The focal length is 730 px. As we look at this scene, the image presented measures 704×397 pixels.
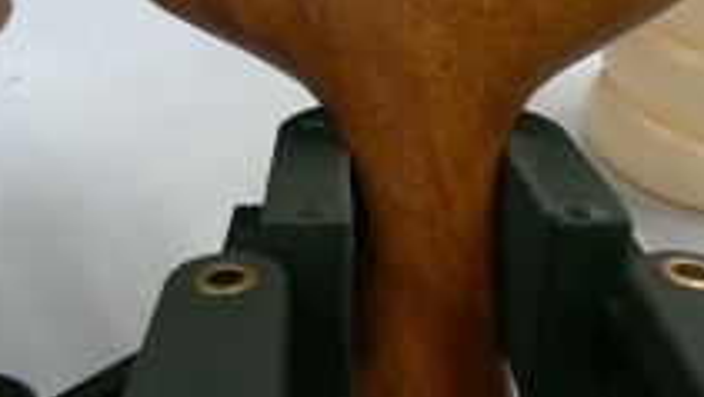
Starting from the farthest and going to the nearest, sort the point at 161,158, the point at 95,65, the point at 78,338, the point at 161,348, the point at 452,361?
the point at 95,65 → the point at 161,158 → the point at 78,338 → the point at 452,361 → the point at 161,348

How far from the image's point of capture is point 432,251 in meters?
0.090

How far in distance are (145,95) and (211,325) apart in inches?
11.69

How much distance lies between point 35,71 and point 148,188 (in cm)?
12.3

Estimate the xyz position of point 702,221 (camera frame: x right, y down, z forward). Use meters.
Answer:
(0.135, 0.009, 0.277)

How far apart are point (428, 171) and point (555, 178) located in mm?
15

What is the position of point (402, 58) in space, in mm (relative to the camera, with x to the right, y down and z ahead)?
(6, -17, 90)

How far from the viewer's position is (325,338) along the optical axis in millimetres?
81

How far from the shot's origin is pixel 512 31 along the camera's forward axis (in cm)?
9.0

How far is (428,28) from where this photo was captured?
89 millimetres

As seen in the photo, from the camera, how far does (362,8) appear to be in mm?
89

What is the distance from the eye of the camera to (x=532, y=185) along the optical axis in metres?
0.083

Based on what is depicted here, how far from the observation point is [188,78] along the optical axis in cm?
35.9

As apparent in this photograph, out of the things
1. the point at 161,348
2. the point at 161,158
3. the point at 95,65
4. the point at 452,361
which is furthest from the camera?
the point at 95,65

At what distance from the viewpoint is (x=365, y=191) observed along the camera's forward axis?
9.3cm

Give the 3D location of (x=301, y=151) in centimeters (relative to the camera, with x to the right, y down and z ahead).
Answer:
(-0.6, -0.6, 9.4)

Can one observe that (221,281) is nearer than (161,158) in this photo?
Yes

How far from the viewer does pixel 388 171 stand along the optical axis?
92mm

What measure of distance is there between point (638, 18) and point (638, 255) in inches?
1.39

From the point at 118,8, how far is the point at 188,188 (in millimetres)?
189

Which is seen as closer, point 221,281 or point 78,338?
point 221,281
